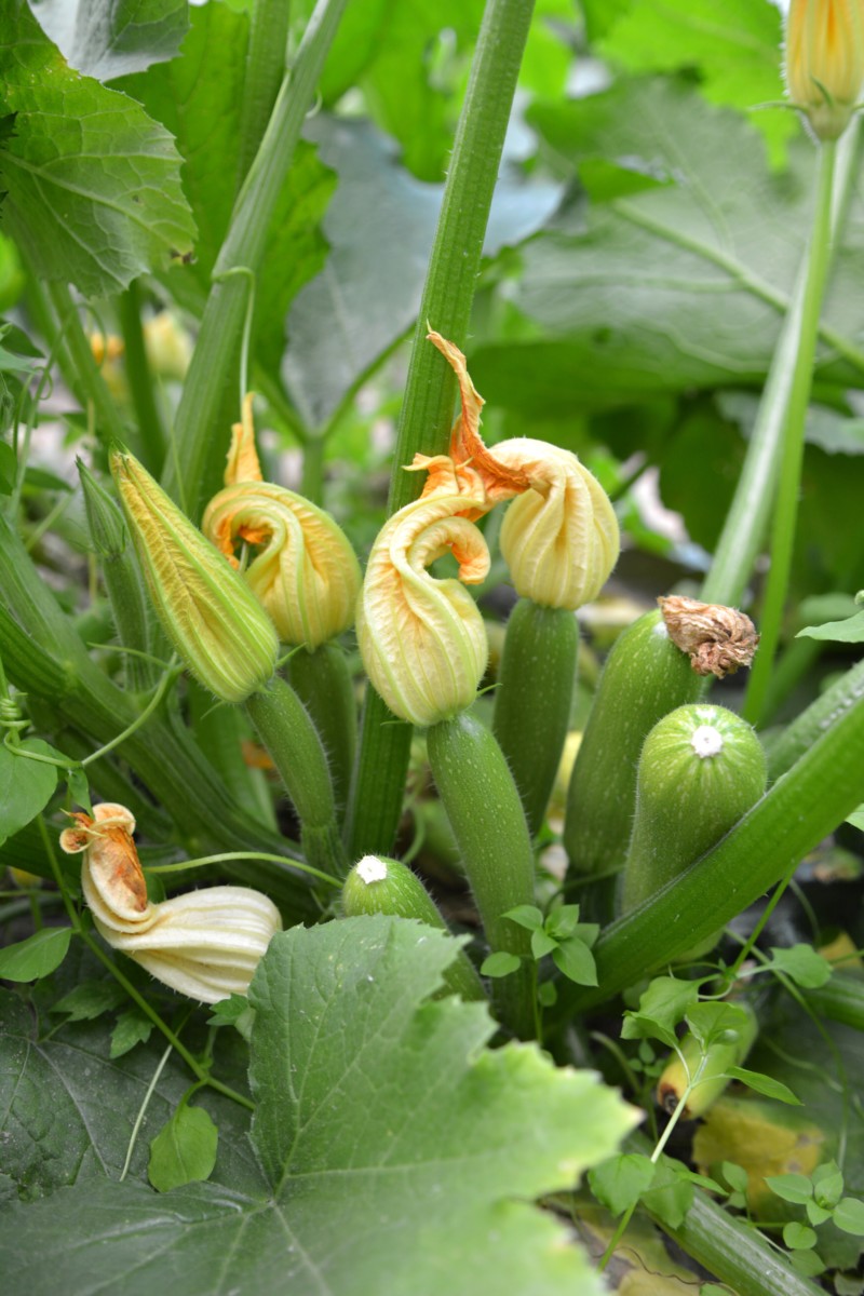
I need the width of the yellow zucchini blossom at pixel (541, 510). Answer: 3.6cm
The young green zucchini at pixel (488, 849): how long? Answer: 10.8cm
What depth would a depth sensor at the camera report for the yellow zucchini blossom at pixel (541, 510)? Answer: 58.3cm
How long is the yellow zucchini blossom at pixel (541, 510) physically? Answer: 10.2cm
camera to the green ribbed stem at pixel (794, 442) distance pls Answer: 66.5cm
